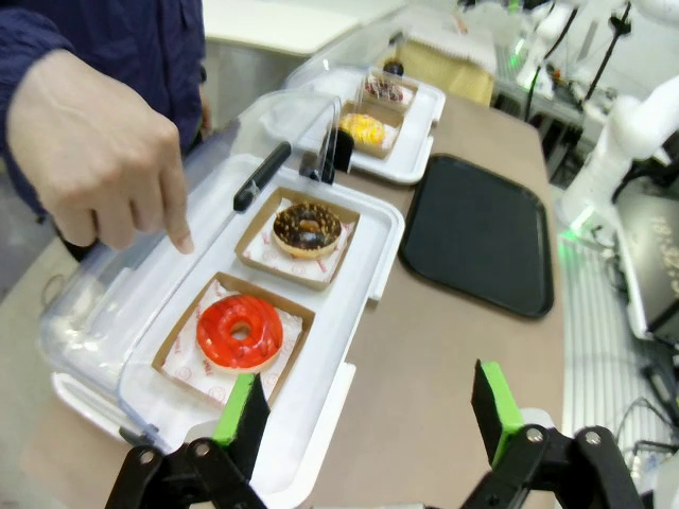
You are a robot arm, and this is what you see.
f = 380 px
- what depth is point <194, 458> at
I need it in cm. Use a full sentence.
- Point <194, 458> appears at a camera distance of 8.5cm.
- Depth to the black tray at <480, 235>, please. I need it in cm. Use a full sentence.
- From where the picture was taken, the black tray at <480, 235> is about 61.9cm away.
